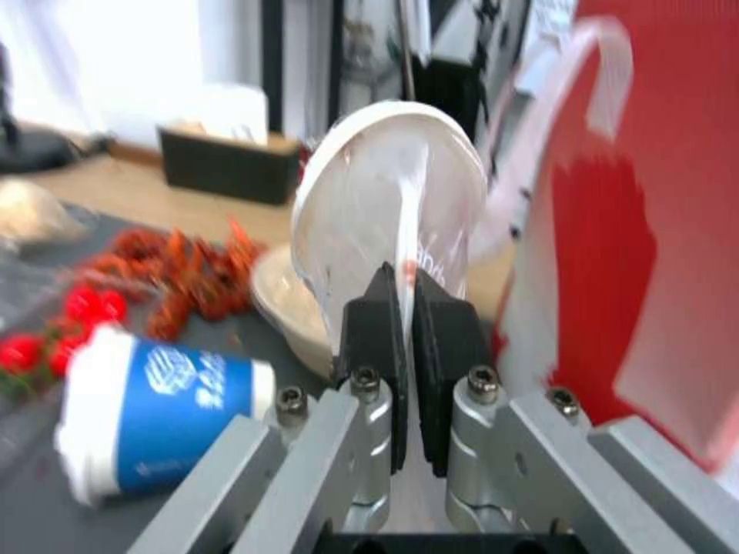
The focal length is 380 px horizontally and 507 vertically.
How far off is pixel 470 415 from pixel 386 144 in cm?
8.9

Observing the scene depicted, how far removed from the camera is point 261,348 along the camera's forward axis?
0.32m

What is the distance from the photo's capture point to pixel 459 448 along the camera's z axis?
0.09m

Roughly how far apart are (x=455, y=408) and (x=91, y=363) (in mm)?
209

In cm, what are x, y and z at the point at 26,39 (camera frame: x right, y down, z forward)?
(-62.1, -32.1, 66.9)

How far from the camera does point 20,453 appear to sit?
229 mm

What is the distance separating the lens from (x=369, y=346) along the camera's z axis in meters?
0.10

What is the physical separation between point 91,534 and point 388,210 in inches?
8.39

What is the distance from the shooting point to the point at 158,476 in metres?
0.21

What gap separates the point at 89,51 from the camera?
0.65 metres

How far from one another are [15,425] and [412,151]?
0.29 m

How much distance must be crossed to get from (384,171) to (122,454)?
180 mm

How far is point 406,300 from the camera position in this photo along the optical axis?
13.0 centimetres

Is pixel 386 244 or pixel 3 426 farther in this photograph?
pixel 3 426

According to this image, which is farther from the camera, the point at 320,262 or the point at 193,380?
the point at 193,380

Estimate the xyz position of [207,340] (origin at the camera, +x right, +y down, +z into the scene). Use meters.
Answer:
(-0.138, 0.041, 0.315)

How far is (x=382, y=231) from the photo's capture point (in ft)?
0.51

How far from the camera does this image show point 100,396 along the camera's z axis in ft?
0.65

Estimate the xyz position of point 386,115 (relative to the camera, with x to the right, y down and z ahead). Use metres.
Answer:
(0.006, -0.046, 0.141)

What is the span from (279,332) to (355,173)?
7.97 inches

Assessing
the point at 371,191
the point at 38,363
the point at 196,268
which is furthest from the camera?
the point at 196,268

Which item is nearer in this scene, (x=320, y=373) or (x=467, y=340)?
(x=467, y=340)

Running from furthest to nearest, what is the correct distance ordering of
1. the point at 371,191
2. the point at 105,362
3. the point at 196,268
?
the point at 196,268
the point at 105,362
the point at 371,191
